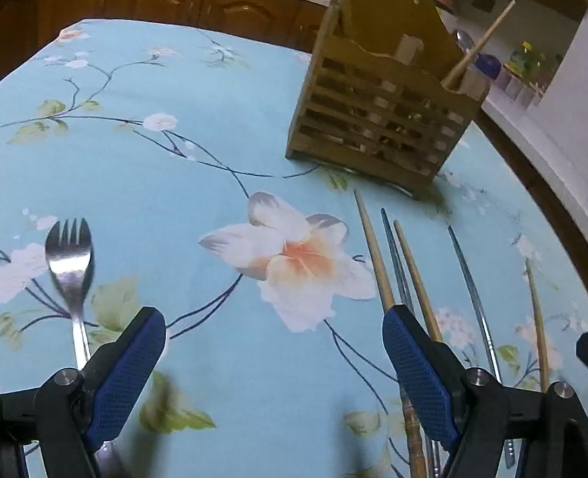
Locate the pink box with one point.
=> This photo doesn't show any pink box.
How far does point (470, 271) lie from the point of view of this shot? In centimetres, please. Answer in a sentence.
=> The distance from the camera to point (470, 271) comes out to 26.4 cm.
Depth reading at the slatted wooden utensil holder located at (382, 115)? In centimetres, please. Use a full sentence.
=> The slatted wooden utensil holder located at (382, 115) is at a depth of 25.2 cm.
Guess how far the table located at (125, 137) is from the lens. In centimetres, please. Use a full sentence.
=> From the lens, the table located at (125, 137) is about 23.5 cm away.
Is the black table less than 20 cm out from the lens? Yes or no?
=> I can't see the black table here.
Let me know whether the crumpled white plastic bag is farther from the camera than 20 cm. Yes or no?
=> I can't spot any crumpled white plastic bag.
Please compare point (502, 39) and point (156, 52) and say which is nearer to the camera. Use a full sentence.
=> In this photo, of point (502, 39) and point (156, 52), the one closer to the camera is point (156, 52).
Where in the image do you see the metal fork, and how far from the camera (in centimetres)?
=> (71, 267), 15.1 cm
